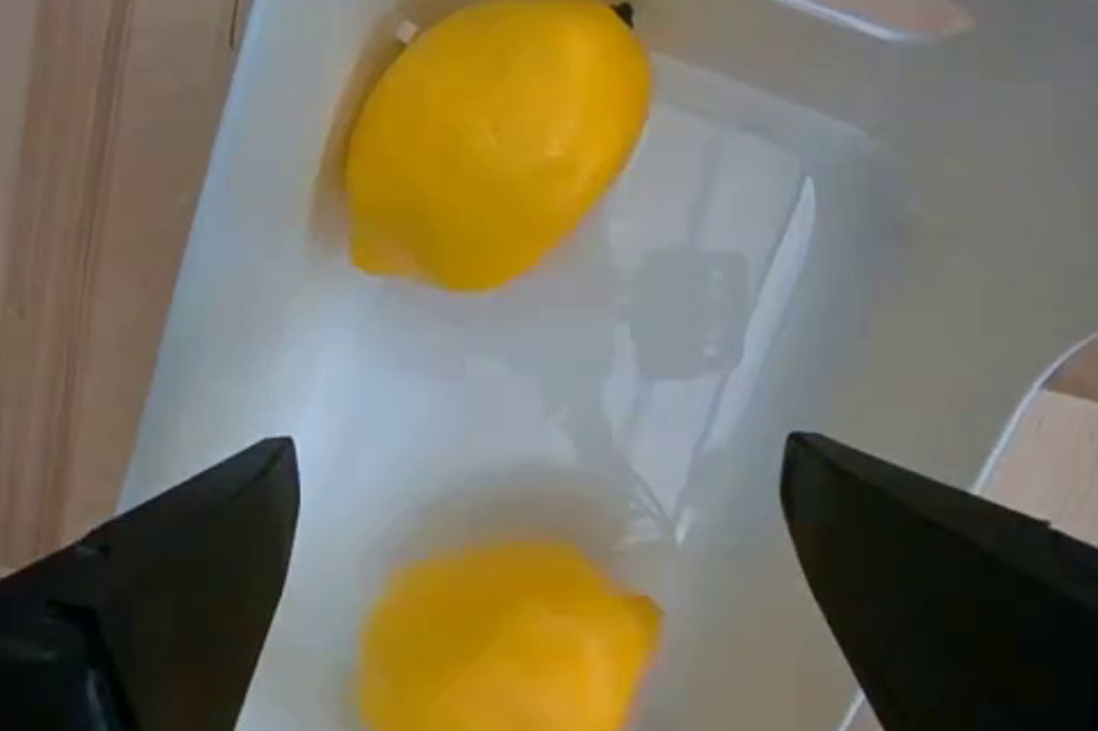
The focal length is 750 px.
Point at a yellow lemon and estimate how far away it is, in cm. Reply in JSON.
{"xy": [503, 115], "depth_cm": 13.0}
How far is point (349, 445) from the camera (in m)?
0.196
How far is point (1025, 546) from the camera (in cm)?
6.9
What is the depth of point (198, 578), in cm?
7.5
